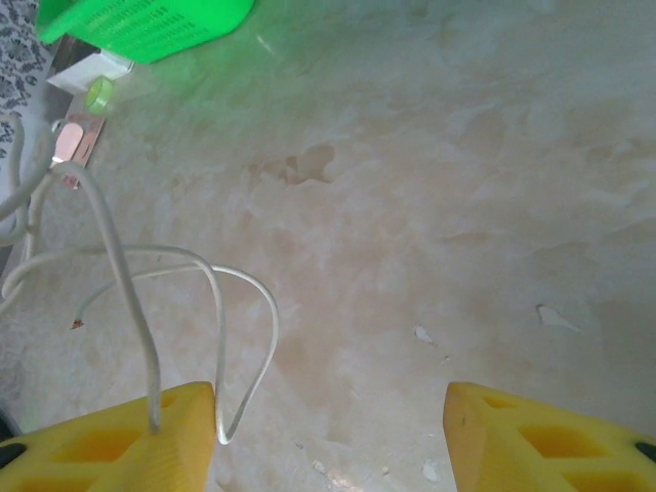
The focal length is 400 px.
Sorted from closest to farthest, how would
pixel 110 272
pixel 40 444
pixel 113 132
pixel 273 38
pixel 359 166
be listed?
pixel 40 444 → pixel 359 166 → pixel 273 38 → pixel 110 272 → pixel 113 132

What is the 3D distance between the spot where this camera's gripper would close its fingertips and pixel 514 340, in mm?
96

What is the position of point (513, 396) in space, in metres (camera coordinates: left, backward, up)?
(-0.038, -0.082, -0.030)

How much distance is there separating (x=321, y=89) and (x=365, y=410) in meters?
0.20

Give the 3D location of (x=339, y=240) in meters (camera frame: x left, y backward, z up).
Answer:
(-0.006, -0.222, 0.005)

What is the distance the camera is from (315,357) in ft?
0.69

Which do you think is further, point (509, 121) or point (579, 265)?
point (509, 121)

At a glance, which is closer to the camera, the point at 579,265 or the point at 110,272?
the point at 579,265

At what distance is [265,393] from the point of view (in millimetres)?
222

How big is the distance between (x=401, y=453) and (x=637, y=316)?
0.340 ft

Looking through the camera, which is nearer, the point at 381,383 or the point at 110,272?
the point at 381,383

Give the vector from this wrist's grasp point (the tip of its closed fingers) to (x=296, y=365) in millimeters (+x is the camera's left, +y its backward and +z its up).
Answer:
(17, -122, -26)

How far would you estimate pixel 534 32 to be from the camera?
0.19m

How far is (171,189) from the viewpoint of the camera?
1.128 ft

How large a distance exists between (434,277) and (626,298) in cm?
7.2

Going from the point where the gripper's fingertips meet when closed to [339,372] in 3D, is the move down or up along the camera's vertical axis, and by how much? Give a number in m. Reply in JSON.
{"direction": "down", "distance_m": 0.025}

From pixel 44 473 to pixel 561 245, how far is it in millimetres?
168

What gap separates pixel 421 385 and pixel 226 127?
0.810ft

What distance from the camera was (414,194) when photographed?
0.663ft

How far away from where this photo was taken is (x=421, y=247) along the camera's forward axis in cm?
19.2

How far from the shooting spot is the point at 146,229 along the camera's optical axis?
1.153 ft

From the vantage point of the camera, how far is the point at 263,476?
207mm

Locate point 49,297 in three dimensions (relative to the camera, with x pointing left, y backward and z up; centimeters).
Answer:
(30.3, -43.3, -5.2)

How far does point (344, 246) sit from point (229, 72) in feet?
0.71

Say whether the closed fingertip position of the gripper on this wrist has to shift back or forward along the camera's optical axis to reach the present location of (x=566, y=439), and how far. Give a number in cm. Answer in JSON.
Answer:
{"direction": "back", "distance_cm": 2.3}

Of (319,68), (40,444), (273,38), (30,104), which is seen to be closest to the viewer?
(40,444)

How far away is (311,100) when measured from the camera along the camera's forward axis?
269 millimetres
